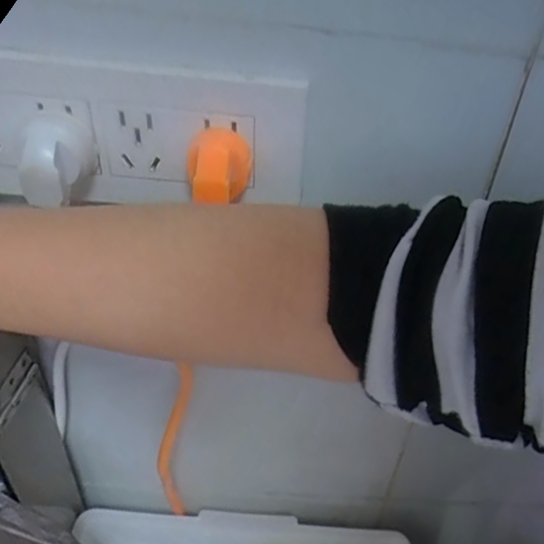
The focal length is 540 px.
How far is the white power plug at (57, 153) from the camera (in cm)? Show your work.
Edges: (57, 111), (57, 207)
Actual size ≈ 4.4 cm
Apparent size = 207 − 111 = 96 px
Depth = focal length × actual size / apparent size = 540 × 4.4 / 96 = 24.8 cm
